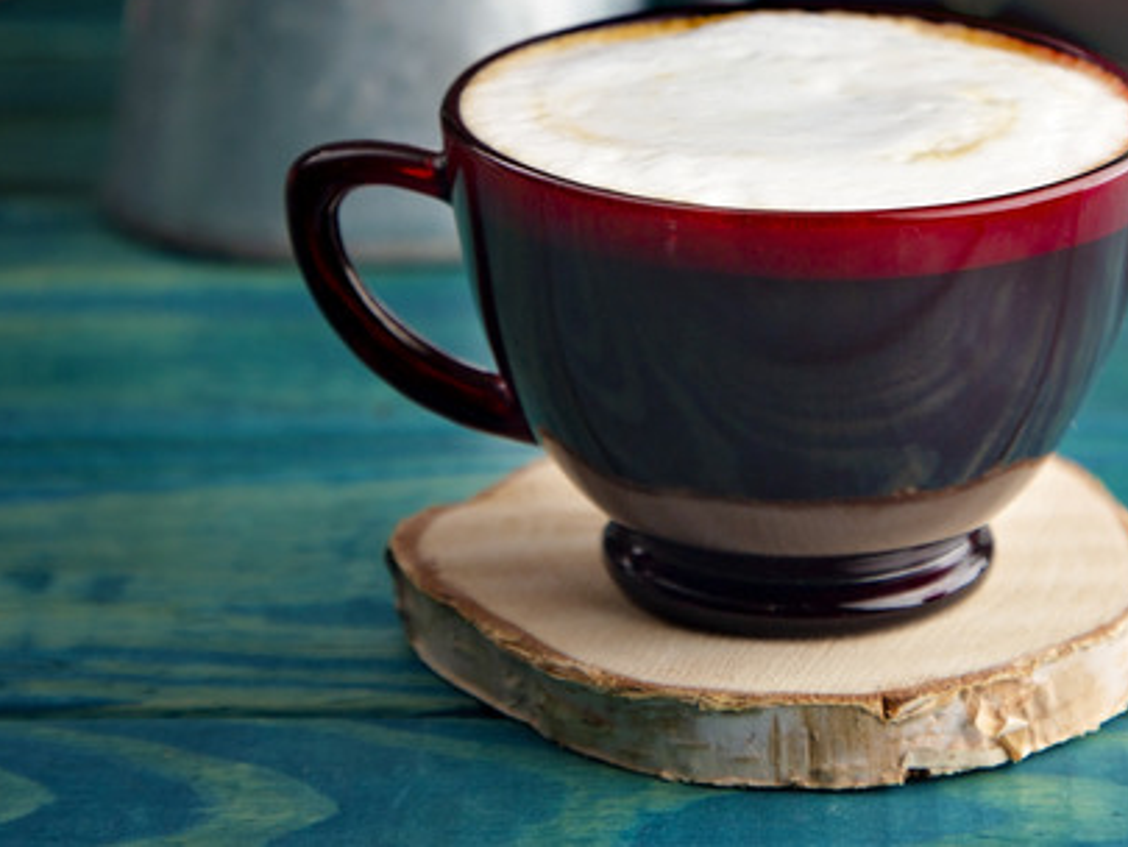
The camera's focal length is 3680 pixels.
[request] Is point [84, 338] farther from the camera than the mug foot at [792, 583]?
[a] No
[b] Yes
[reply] b
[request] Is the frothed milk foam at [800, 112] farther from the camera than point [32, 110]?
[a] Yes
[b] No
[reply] b
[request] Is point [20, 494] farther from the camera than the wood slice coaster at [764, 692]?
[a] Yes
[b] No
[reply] a
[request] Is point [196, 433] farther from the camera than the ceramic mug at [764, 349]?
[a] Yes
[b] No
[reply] a
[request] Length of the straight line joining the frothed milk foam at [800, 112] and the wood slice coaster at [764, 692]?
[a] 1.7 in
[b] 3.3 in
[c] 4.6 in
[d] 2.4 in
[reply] b
